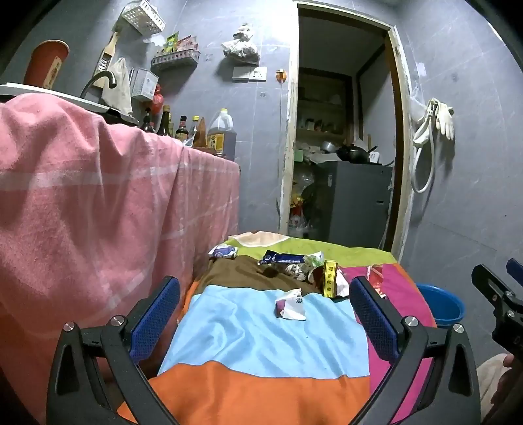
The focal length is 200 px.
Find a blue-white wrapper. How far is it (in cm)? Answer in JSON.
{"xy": [223, 252], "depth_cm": 41.2}
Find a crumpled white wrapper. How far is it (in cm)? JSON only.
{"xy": [292, 305], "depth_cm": 26.6}
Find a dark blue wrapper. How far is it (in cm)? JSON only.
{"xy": [280, 258], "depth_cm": 39.3}
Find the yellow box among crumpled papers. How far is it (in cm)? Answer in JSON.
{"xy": [330, 278], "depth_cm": 30.1}
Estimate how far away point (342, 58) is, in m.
1.511
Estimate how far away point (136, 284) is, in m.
0.172
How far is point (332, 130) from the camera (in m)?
2.047
